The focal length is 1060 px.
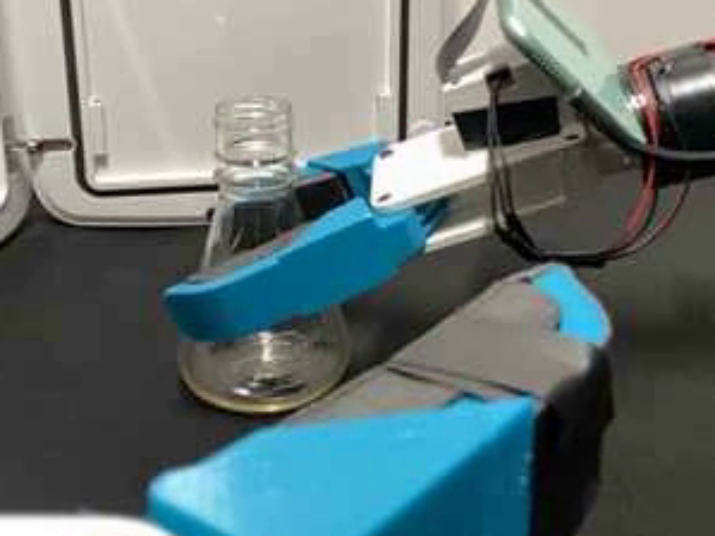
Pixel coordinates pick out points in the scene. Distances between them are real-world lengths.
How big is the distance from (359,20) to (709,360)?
0.969 ft

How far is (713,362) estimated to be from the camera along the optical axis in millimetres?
518

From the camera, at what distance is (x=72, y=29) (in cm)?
62.7

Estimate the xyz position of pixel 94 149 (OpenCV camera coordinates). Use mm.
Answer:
(-160, -72, 654)

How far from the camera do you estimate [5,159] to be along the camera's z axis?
2.114 feet

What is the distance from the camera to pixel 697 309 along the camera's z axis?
0.568 meters

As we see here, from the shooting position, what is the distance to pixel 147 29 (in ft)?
2.086

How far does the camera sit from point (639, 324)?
554mm

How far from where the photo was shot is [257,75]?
0.659 m

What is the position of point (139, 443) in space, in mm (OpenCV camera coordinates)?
(-90, 73, 458)

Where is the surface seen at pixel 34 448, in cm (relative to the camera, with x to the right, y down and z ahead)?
(-13.2, 7.3, 45.4)

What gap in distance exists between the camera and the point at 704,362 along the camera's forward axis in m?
0.519

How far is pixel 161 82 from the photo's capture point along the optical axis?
65.0 cm
